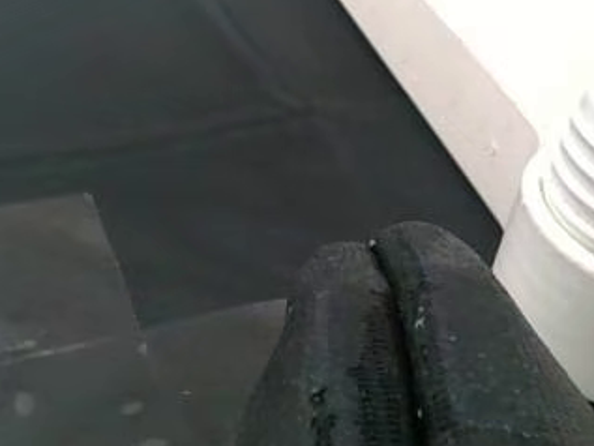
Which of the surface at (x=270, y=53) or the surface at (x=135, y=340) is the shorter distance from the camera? Should be the surface at (x=135, y=340).
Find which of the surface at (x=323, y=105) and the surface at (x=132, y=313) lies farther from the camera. the surface at (x=323, y=105)
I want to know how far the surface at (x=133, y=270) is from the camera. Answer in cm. About 14.6 centimeters.
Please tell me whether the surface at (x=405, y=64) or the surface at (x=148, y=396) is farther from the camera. The surface at (x=405, y=64) is farther.
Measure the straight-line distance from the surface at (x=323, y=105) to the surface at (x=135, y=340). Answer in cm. roughly 9.3 centimeters
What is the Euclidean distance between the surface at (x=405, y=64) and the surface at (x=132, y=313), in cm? I'd say 9.8 centimeters.
